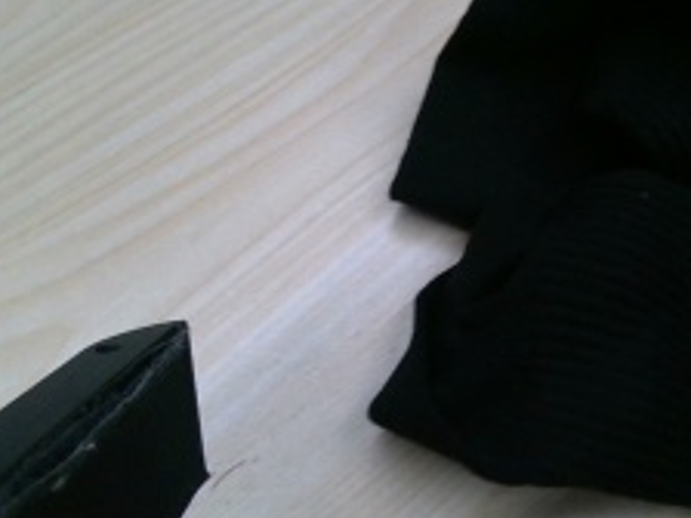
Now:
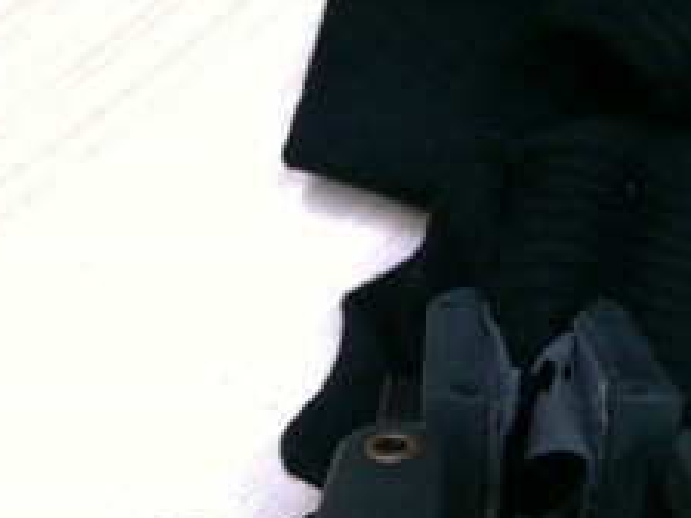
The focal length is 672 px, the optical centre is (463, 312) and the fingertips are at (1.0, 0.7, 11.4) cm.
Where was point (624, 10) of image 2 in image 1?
[631, 107]
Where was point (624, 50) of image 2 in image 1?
[630, 134]
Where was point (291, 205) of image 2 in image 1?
[382, 229]
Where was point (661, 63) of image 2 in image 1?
[659, 141]
